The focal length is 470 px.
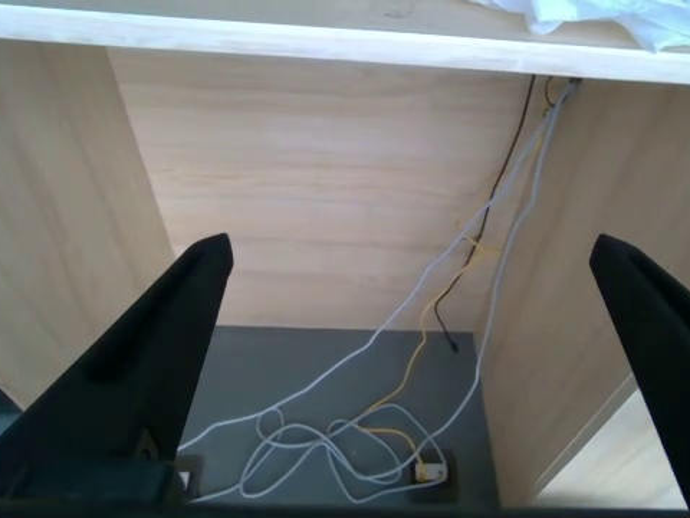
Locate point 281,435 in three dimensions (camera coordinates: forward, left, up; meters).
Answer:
(1.061, 0.140, -0.398)

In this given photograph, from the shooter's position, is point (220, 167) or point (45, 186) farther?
point (220, 167)

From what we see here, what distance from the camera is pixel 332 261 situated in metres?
1.060

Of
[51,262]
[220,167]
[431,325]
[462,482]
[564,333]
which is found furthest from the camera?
[431,325]

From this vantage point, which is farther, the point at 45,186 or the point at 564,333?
the point at 564,333

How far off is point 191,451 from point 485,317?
2.410 feet

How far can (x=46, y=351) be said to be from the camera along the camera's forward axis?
662mm

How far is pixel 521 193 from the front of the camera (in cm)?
90.1

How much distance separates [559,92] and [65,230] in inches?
29.93

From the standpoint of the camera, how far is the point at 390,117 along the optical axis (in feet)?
2.682

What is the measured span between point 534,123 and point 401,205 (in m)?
0.288

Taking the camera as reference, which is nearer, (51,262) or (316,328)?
(51,262)

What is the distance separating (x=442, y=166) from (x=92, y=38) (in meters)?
0.679

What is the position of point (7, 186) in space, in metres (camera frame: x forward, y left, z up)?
(0.580, 0.389, 0.084)

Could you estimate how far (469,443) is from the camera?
104.7 cm

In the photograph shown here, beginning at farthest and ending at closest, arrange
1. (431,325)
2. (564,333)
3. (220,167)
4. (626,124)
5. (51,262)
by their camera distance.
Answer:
(431,325) → (220,167) → (564,333) → (51,262) → (626,124)

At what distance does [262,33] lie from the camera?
27.1cm

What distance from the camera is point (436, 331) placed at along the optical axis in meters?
1.217

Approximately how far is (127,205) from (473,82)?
0.617 meters

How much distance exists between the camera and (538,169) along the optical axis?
2.740 feet

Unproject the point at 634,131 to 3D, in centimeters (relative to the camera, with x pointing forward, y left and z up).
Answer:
(56.4, -36.0, 15.8)

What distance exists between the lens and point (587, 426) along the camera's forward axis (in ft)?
2.144

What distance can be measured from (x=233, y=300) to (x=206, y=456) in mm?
356
